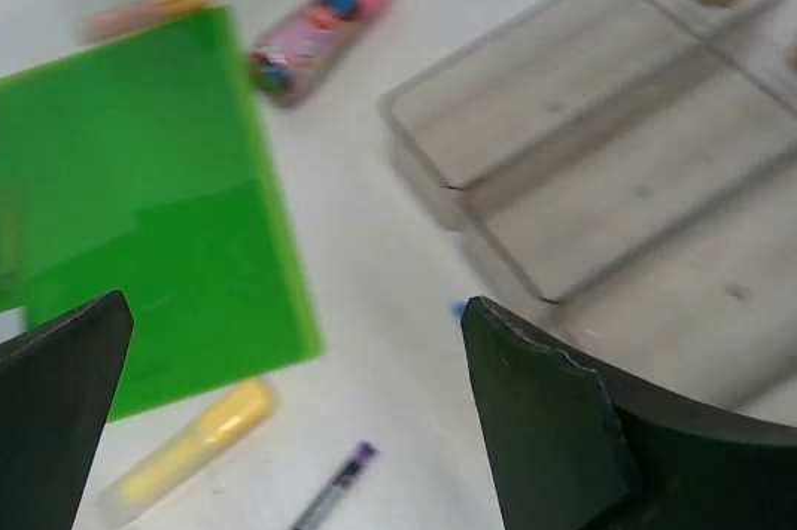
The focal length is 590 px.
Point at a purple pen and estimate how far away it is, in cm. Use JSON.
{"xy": [313, 512], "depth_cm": 32.5}
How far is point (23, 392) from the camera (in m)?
0.097
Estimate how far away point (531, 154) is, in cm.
36.9
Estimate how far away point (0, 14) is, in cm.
54.5
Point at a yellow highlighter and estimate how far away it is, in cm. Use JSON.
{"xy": [186, 453], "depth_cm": 33.8}
